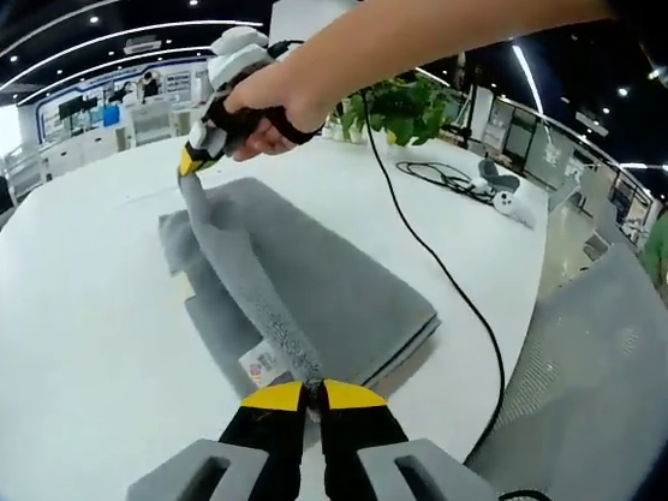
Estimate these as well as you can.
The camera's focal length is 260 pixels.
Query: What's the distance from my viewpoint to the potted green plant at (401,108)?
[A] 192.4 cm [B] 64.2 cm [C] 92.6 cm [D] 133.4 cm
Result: [B]
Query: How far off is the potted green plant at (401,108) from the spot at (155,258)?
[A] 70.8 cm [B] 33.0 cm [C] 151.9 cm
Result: [A]
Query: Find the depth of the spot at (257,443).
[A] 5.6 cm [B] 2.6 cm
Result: [A]
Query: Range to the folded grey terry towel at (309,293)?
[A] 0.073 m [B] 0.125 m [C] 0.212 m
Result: [C]
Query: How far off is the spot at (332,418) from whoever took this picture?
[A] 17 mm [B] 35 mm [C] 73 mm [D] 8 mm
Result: [C]
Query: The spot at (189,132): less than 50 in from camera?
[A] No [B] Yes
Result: [A]
